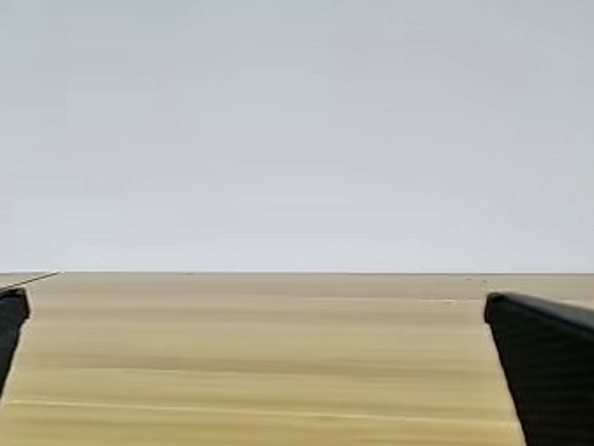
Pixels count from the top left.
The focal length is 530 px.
1. Work out how far the spot at (x=390, y=408) is from the camera's viewpoint. [millimeters] Return JSON.
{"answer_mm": 313}
2. Is the spot at (x=358, y=372) further back in the scene than the spot at (x=579, y=260)? Return JSON.
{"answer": false}
3. Please compute the straight-line distance between the spot at (x=579, y=260) and the spot at (x=390, y=408). [millimeters] Return JSON.
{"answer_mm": 399}
